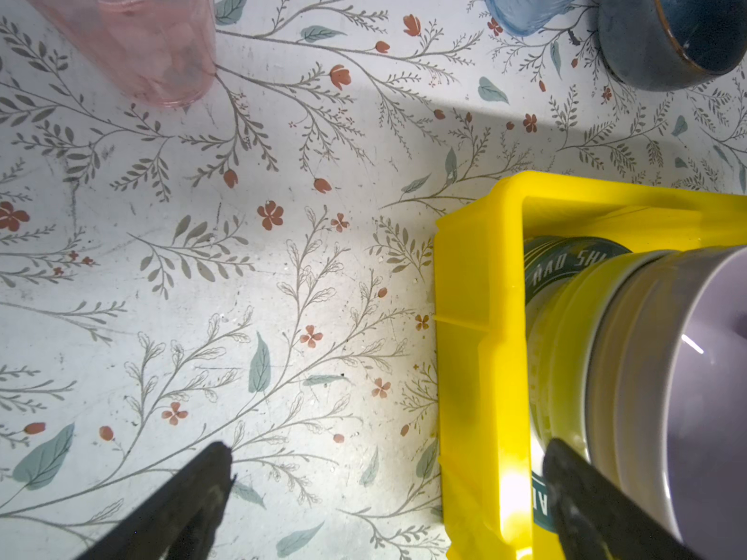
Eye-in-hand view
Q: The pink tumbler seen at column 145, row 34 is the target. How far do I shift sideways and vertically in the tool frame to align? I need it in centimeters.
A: 9.5 cm to the left, 11.2 cm up
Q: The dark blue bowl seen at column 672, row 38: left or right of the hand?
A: right
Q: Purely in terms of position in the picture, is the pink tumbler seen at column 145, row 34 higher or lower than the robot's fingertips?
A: higher
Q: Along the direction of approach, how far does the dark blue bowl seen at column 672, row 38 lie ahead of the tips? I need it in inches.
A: roughly 9.5 in
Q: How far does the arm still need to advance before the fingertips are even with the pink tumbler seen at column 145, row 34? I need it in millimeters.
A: roughly 96 mm
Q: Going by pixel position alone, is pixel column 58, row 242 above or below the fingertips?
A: above
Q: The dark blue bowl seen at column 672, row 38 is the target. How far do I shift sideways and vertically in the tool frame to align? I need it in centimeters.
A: 23.3 cm to the right, 13.3 cm up
